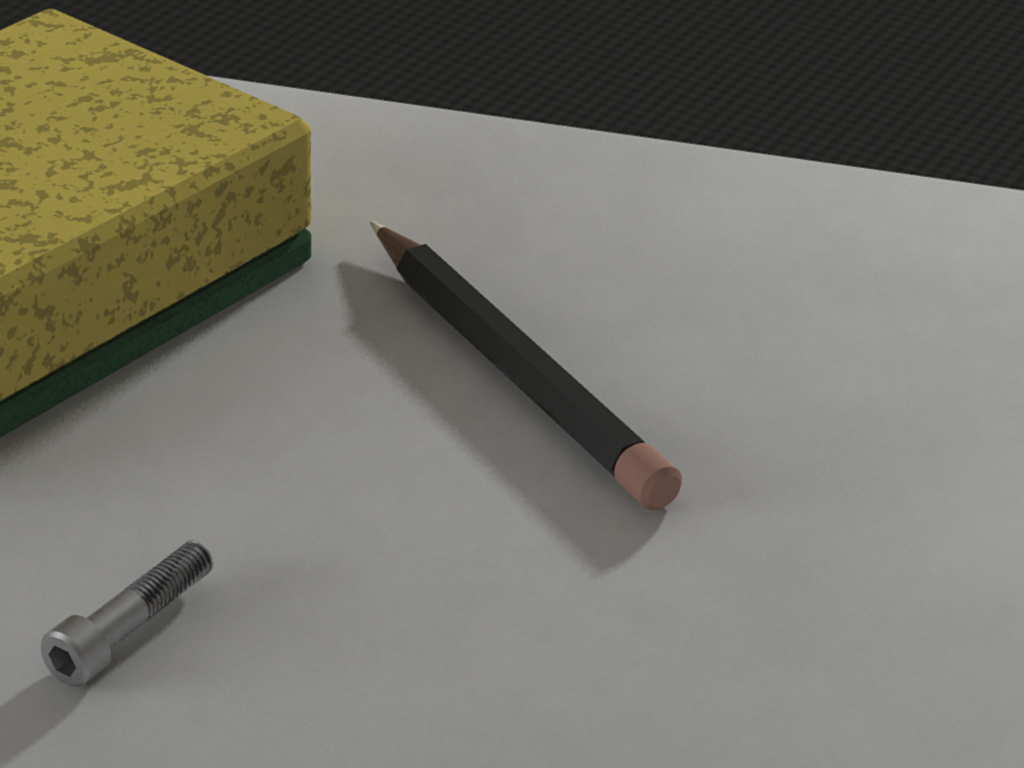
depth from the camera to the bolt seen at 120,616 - 462 millimetres
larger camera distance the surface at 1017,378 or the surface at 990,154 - the surface at 990,154
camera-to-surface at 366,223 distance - 573 millimetres
